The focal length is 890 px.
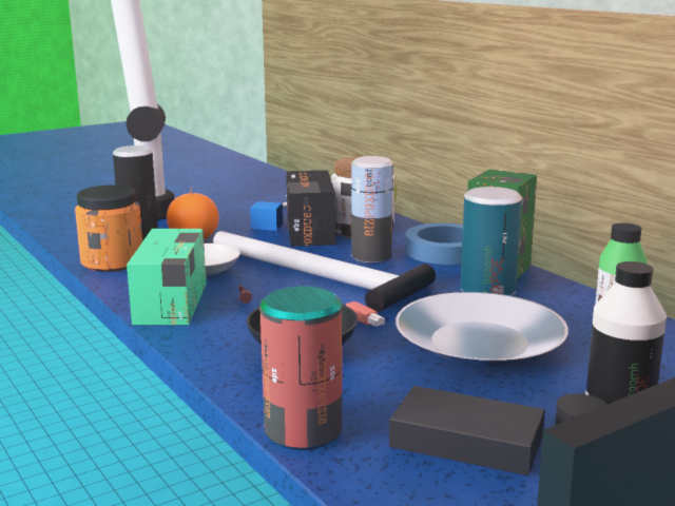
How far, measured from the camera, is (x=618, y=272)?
0.750m

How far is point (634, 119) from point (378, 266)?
51.4 centimetres

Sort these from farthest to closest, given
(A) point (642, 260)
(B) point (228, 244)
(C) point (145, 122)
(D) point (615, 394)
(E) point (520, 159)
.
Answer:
1. (E) point (520, 159)
2. (C) point (145, 122)
3. (B) point (228, 244)
4. (A) point (642, 260)
5. (D) point (615, 394)

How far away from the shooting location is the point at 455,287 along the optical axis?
1081 mm

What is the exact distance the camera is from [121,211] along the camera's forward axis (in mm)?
1118

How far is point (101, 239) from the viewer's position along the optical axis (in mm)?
1118

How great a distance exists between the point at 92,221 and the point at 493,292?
0.501 metres

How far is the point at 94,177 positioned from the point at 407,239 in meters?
0.692

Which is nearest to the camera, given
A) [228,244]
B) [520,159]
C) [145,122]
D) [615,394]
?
[615,394]

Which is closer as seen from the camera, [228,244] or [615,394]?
[615,394]

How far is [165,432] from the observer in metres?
2.473

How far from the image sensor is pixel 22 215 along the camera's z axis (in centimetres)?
138.4

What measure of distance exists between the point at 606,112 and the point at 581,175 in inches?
4.68

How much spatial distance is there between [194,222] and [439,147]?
714 mm

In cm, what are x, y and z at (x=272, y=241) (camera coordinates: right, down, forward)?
(-9.1, -1.6, 125.2)

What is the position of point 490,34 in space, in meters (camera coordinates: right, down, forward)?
(0.277, -0.394, 1.603)

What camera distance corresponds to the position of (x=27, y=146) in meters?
1.877

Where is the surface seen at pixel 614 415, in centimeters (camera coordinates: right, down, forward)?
(13.7, 8.1, 44.1)

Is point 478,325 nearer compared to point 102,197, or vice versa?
point 478,325

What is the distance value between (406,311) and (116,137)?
1.193m

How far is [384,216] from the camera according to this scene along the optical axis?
1.140 m

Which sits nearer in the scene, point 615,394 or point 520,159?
point 615,394

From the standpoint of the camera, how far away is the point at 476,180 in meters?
1.080
